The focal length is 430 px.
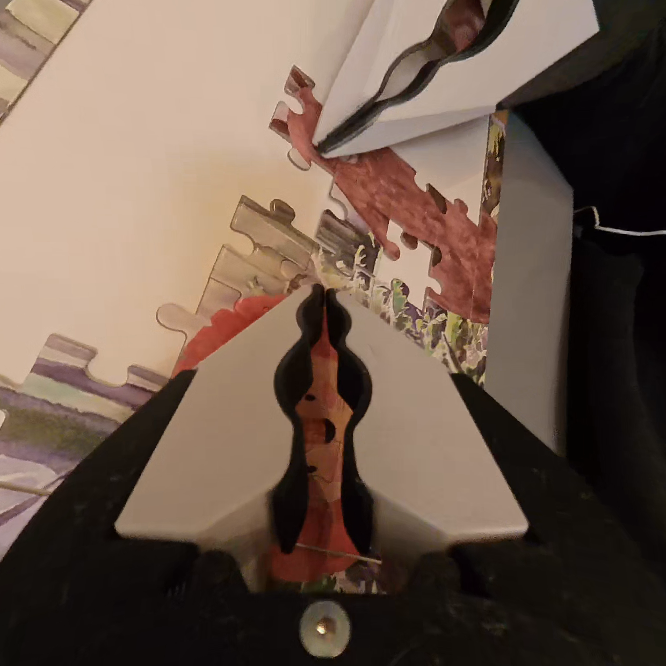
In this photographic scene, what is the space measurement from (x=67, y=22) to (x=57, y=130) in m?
0.035

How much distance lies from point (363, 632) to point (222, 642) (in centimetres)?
1.6

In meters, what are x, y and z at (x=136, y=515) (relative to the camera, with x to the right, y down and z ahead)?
(-0.030, 0.028, 0.066)

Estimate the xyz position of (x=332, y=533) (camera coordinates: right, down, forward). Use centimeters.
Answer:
(0.0, 6.7, 14.3)

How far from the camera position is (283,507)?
0.070 metres

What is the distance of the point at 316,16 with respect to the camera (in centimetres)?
19.2

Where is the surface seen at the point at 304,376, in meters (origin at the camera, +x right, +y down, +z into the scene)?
(-0.007, 0.011, 0.104)

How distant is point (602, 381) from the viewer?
0.239 m

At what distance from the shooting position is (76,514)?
6.6 cm

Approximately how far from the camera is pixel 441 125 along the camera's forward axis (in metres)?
0.159

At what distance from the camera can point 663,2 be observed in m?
0.148

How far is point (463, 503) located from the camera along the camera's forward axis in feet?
0.224

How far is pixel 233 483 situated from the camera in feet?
0.233

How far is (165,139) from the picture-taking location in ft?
0.449
